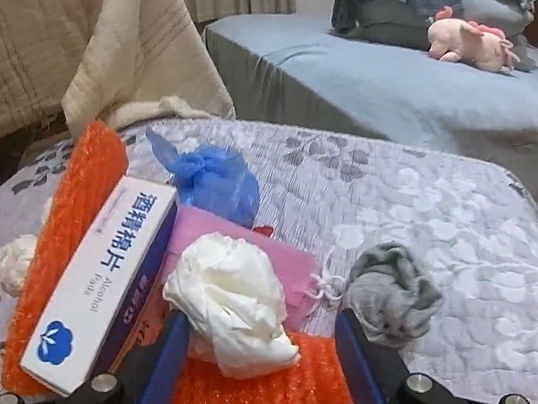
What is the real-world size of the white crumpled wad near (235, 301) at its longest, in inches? It's 2.3 inches long.
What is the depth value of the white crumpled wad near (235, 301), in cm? Maybe 11.6 centimeters.
